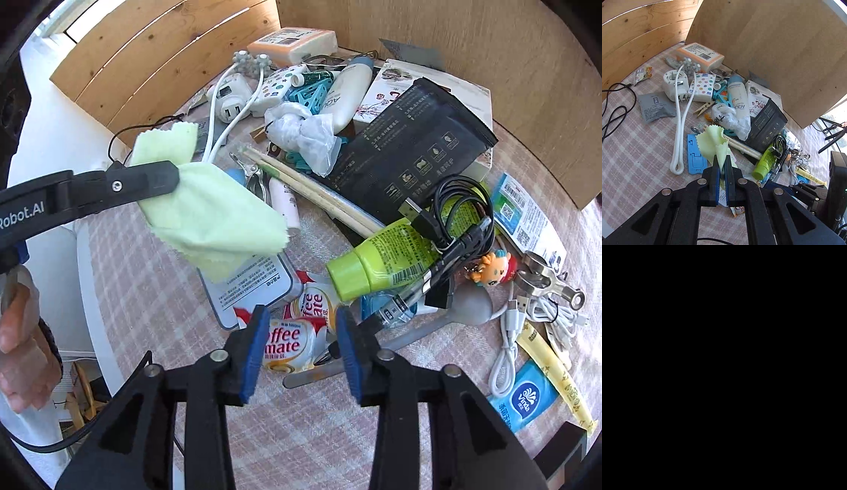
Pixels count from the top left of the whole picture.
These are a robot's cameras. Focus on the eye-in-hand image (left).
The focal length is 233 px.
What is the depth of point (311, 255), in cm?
18.2
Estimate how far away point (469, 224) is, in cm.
13.8
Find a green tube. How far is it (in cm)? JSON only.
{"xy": [384, 256], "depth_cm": 13.5}
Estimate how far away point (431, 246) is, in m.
0.136
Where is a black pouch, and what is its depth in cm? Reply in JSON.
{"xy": [410, 162], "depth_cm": 14.1}
